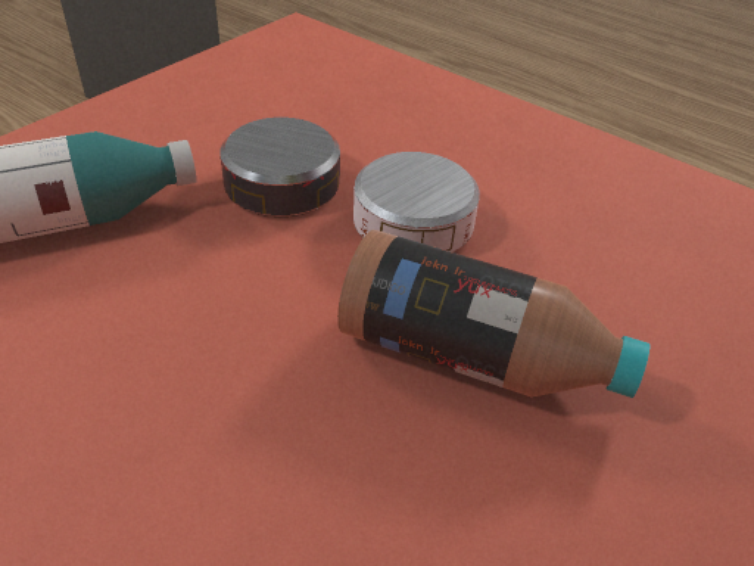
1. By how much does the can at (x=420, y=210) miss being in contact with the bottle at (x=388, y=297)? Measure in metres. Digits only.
0.03
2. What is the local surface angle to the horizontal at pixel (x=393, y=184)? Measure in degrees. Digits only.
0
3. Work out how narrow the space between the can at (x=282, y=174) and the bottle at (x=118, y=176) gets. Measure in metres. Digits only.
0.02
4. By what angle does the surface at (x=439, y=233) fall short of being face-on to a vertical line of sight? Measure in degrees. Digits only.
89
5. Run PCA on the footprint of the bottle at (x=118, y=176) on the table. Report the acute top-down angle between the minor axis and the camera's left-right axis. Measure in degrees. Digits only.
65
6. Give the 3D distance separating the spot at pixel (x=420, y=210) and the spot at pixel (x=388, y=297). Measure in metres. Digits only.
0.10
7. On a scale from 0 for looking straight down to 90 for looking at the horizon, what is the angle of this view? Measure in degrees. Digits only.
47
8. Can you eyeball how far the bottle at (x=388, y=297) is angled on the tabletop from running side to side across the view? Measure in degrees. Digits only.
22
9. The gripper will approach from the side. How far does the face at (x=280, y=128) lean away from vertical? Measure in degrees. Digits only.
90
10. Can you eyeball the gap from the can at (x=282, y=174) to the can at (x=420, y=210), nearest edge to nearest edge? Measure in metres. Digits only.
0.02
